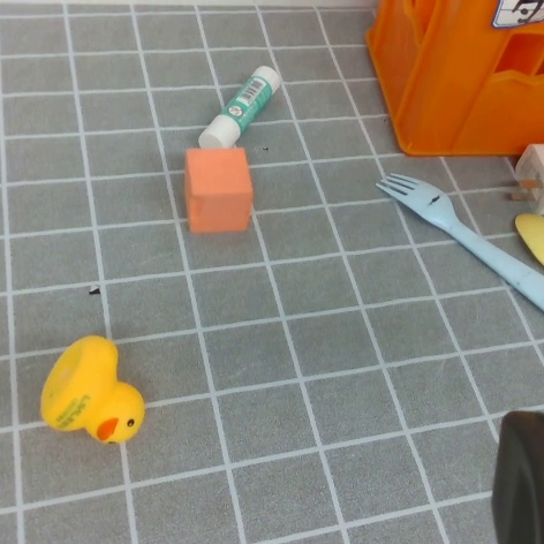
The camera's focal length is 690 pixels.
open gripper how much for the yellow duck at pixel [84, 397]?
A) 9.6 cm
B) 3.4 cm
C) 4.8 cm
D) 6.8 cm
C
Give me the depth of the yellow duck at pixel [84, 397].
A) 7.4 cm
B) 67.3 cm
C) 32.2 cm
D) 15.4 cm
C
